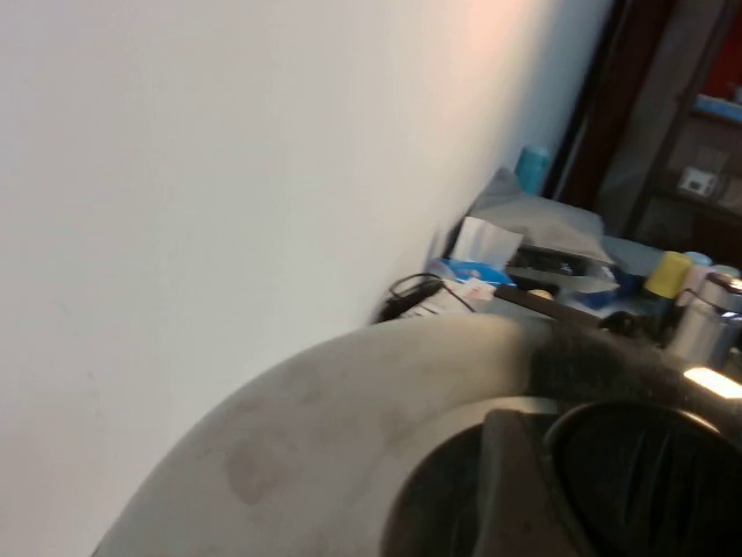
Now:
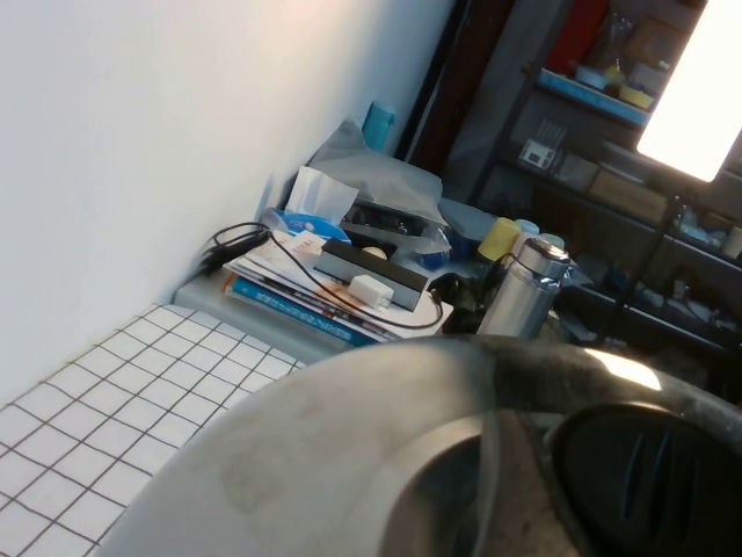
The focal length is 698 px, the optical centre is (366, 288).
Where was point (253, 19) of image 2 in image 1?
[424, 94]
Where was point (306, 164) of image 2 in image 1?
[467, 214]
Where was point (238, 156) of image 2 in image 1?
[410, 214]
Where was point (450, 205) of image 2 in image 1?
[612, 243]
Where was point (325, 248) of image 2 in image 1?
[496, 294]
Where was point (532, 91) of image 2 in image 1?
[688, 117]
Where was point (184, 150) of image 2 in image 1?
[369, 215]
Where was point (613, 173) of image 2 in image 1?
out of view
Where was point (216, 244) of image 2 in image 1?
[392, 295]
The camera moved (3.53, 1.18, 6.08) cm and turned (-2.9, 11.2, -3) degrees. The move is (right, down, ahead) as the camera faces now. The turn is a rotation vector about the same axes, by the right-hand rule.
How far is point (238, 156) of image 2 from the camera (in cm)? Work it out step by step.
Same point in image 1: (410, 214)
Lens distortion: small
With the camera's turn undone = (410, 214) rotated by (2.9, -11.2, 3) degrees = (278, 176)
Parallax in x = 278 - 238 = 40 px
Pixels from centre = 278 - 366 = -88 px
Depth = (focal length * move right - pixels from centre * move ahead) / parallax = (698 * 3.53 - (-88) * 6.08) / 40 = (2463.94 - (-535.04)) / 40 = 2998.98 / 40 = 75.0 cm
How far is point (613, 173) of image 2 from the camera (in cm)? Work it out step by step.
Same point in image 1: out of view, so can't triangulate
Depth: about 130.7 cm
